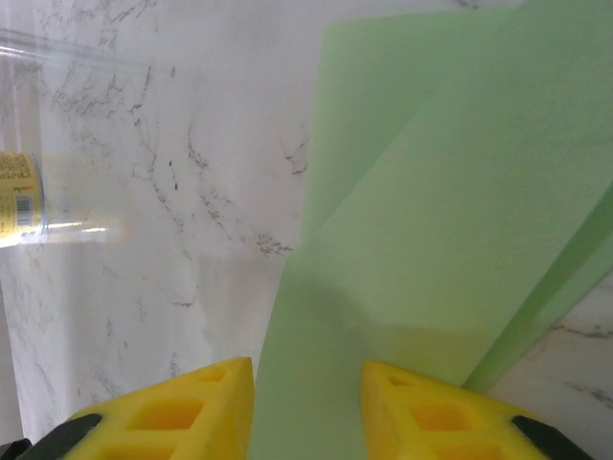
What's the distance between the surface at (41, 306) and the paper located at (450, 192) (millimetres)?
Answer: 421
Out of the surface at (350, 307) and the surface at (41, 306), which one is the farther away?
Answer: surface at (41, 306)
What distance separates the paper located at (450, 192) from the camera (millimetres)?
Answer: 73
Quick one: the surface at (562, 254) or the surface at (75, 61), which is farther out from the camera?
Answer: surface at (75, 61)
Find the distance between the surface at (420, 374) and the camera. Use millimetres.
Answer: 82
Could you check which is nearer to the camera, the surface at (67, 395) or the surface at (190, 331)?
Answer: surface at (190, 331)
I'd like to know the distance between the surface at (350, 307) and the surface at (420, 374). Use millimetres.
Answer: 22
